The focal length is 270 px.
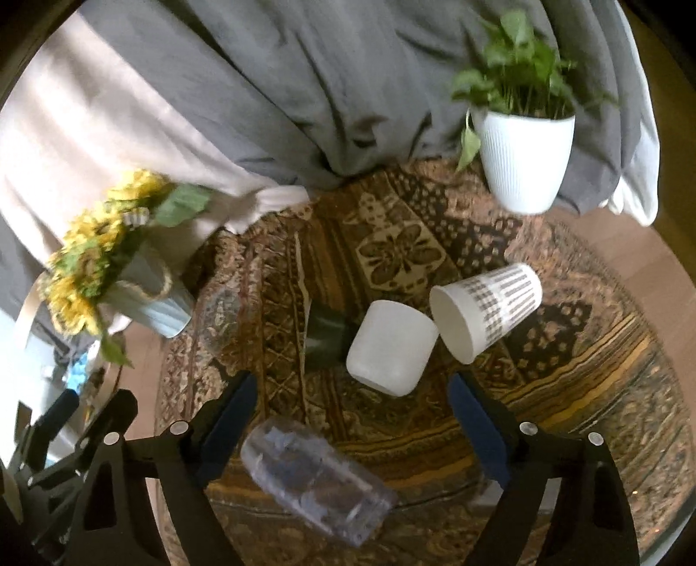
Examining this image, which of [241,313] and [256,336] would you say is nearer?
[256,336]

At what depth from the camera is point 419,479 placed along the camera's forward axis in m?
0.182

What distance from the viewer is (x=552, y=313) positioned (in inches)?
8.64

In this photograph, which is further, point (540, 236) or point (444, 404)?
point (540, 236)

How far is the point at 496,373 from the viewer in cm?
21.2

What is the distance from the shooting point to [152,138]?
0.872 ft

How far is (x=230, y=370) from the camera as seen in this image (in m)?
0.316

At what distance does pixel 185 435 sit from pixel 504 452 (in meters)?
0.096

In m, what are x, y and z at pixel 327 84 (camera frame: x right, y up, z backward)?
(-0.032, 0.287, -0.273)

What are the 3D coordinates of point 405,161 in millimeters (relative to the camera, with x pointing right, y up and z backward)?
(87, 221, -385)

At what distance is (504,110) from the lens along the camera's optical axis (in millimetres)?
199

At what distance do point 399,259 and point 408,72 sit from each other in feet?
0.819

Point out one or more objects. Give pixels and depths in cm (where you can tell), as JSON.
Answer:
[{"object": "clear plastic cup", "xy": [312, 477]}, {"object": "dark green cup", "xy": [326, 335], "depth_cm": 23.6}, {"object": "patterned tablecloth", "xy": [392, 253], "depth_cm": 34.1}, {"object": "plain white cup", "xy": [389, 346], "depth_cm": 20.4}, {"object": "green plant", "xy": [524, 161], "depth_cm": 22.8}]

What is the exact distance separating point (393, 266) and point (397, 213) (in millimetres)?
108

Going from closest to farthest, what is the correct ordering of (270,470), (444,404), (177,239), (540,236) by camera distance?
(270,470)
(444,404)
(540,236)
(177,239)

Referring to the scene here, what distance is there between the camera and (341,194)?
0.417 m

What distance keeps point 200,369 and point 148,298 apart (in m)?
0.136

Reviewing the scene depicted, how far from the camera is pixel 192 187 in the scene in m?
0.328
